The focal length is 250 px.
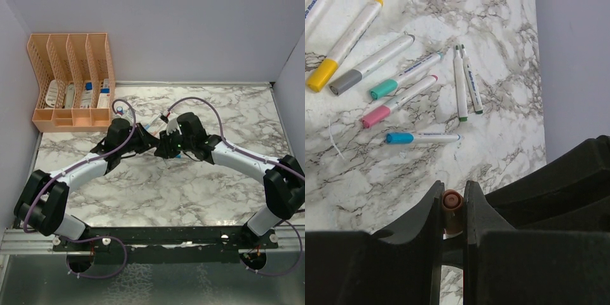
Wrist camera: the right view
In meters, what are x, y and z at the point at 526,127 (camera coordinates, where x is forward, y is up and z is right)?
(0.588, 0.058, 0.165)

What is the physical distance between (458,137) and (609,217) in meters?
0.274

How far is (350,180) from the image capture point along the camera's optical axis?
251mm

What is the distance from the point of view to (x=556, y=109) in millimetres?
681

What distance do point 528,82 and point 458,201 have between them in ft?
1.762

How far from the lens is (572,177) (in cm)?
12.8

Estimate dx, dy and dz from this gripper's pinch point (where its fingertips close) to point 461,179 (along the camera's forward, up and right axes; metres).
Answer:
(0.245, -0.022, 0.008)

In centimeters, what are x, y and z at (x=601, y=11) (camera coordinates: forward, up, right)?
(57.3, 33.4, 34.1)

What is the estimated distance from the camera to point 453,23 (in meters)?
0.373

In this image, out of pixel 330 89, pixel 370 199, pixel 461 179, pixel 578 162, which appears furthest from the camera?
pixel 461 179

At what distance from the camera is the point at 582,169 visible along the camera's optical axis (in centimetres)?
12.5

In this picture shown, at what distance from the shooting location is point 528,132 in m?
0.599

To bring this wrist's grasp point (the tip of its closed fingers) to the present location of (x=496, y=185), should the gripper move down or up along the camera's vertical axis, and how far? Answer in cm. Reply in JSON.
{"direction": "down", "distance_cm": 4.3}

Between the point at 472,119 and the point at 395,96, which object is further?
the point at 472,119

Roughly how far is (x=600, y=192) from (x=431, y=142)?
0.240 meters

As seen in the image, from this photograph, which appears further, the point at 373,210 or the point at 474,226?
the point at 373,210

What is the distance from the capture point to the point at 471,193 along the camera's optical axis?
0.384ft

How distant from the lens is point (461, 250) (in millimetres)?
142

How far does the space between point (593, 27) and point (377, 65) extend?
56.7 centimetres

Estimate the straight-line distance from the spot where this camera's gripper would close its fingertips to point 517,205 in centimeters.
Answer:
3.8

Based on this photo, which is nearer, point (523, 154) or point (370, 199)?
point (370, 199)

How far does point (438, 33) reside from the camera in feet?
1.144

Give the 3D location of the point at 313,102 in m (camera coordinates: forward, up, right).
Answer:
(0.224, 0.044, -0.127)

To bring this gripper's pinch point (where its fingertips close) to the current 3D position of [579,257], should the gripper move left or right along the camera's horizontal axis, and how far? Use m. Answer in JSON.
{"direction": "right", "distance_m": 0.016}

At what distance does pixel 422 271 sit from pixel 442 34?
351mm

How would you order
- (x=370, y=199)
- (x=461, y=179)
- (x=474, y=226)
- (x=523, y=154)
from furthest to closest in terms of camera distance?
1. (x=523, y=154)
2. (x=461, y=179)
3. (x=370, y=199)
4. (x=474, y=226)

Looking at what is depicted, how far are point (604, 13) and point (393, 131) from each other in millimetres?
589
